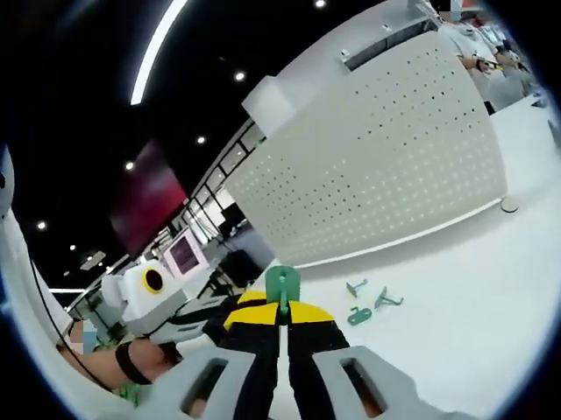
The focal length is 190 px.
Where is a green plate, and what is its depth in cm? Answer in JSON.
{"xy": [282, 283], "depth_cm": 12.6}
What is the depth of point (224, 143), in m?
4.158
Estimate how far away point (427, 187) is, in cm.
28.7
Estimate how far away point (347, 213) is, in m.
0.414
